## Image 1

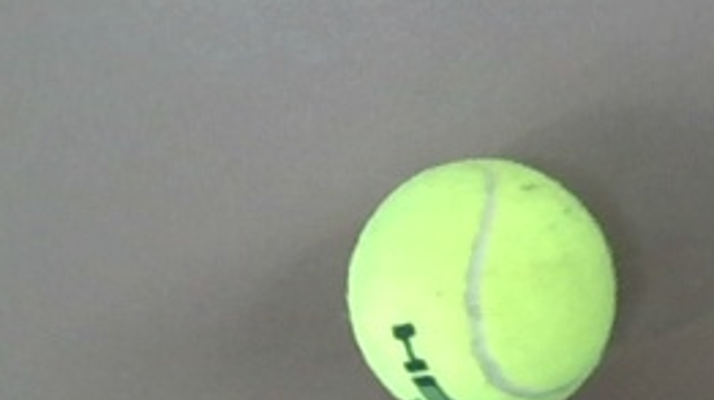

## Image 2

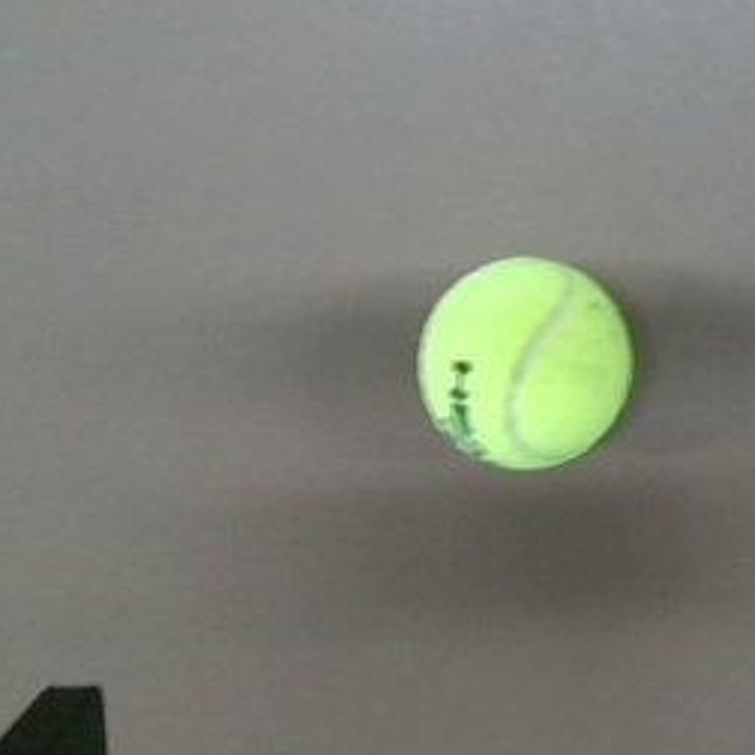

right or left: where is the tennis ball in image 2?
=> Right.
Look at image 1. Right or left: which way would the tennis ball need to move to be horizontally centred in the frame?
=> Left.
